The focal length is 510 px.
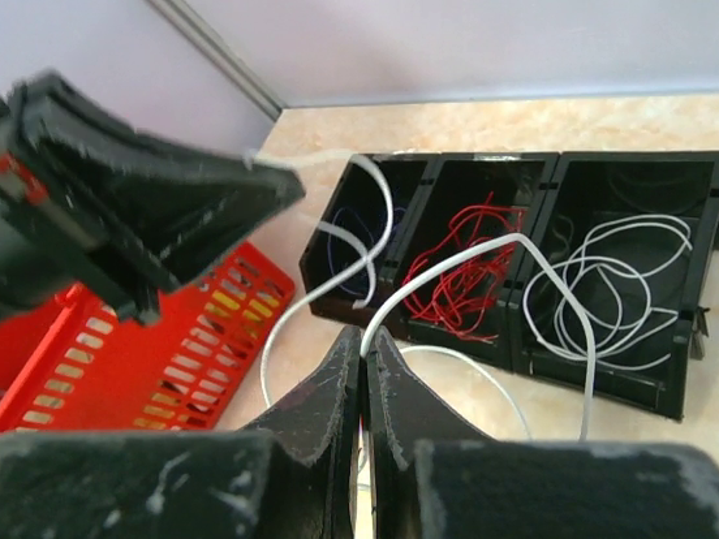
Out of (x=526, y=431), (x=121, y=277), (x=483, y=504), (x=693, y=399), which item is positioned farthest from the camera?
(x=526, y=431)

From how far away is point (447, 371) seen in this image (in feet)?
1.55

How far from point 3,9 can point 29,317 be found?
387mm

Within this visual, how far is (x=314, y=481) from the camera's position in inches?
1.71

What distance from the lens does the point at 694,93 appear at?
461 millimetres

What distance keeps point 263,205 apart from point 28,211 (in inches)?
3.99

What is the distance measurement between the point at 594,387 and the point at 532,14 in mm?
358

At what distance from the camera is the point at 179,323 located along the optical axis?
0.53 m

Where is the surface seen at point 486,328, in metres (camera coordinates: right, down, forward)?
(0.107, 0.050, 0.427)

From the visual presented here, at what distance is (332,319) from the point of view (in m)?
0.55

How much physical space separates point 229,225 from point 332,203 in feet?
0.99

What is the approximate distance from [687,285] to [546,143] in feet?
0.85

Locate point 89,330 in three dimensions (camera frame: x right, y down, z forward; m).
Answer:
(-0.242, 0.054, 0.464)

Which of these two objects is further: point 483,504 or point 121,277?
point 121,277

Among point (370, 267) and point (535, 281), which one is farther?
point (370, 267)

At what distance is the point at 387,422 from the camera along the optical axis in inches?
3.12

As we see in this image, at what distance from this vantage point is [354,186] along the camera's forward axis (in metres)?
0.57

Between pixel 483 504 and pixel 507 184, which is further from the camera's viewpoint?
pixel 507 184

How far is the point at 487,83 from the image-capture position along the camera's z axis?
607 mm

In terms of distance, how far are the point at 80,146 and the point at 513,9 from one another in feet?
1.46

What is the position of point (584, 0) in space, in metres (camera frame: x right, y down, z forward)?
(0.202, -0.242, 0.447)

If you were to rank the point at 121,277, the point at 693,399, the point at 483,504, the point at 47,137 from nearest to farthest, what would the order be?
the point at 483,504
the point at 47,137
the point at 121,277
the point at 693,399

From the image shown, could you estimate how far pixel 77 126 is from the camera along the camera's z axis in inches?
8.15
